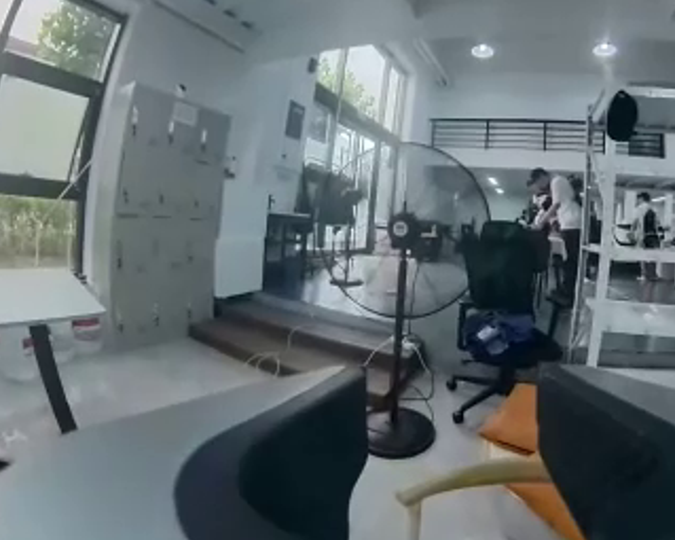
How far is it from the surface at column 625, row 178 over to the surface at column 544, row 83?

From the surface at column 625, row 178 to the surface at column 544, row 83 it is 5.67 meters.

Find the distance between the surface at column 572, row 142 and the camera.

From the viewpoint of this photo, the surface at column 572, row 142 is 5.11 meters away.

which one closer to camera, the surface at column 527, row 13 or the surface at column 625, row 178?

In the depth comparison of the surface at column 527, row 13 and the surface at column 625, row 178, the closer one is the surface at column 625, row 178.

